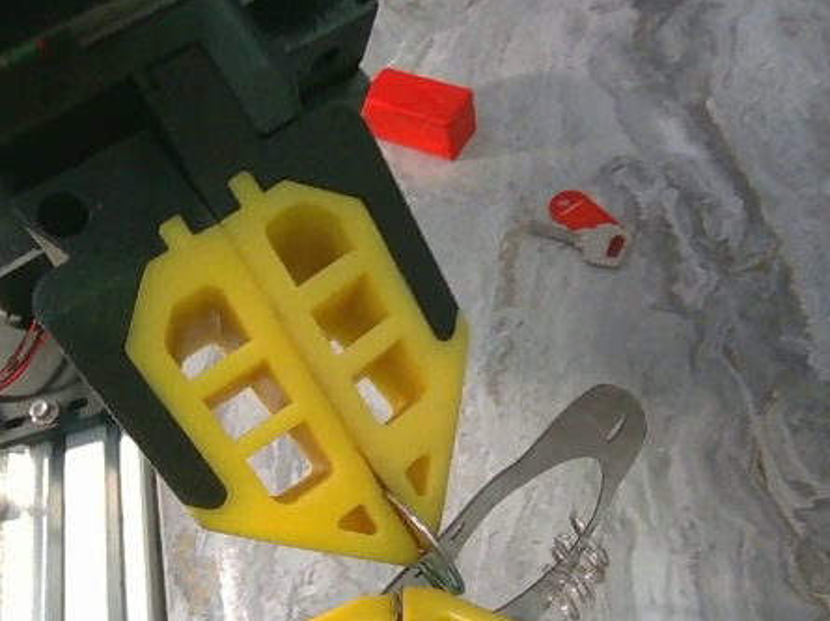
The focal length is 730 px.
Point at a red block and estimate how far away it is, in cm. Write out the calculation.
Pixel: (411, 110)
Edge pixels: (411, 146), (430, 79)
Apparent span = sqrt((430 - 411)^2 + (146 - 79)^2) = 70 px
Actual span ≈ 3.8 cm
Distance from the camera = focal length * actual span / apparent span = 730 * 3.8 / 70 = 39.6 cm
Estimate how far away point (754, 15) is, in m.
0.435
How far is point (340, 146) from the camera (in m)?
0.103
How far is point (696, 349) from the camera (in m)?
0.333
